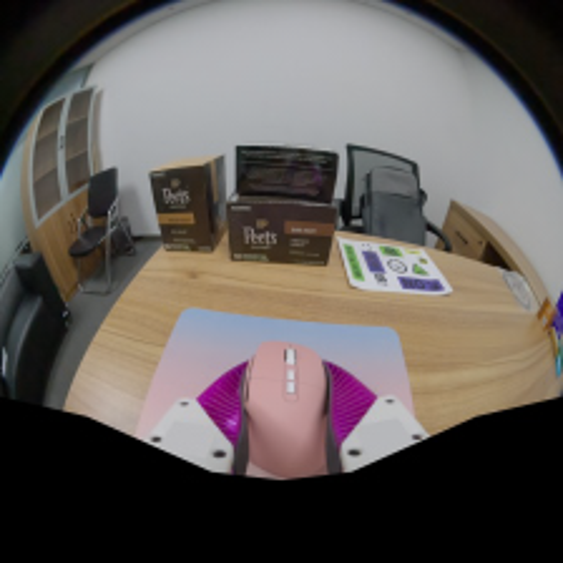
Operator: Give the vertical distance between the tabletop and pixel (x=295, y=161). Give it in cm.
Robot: 15.3
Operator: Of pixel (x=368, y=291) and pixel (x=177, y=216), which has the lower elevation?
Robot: pixel (x=368, y=291)
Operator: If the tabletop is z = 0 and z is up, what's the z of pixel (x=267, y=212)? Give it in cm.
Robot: 8.5
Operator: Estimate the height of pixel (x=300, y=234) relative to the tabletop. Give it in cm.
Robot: 5.4
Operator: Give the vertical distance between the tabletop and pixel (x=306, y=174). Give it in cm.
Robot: 13.6
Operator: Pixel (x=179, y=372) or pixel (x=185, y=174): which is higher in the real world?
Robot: pixel (x=185, y=174)
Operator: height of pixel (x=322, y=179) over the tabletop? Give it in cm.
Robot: 13.2
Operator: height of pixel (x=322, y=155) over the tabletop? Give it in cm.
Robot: 16.5
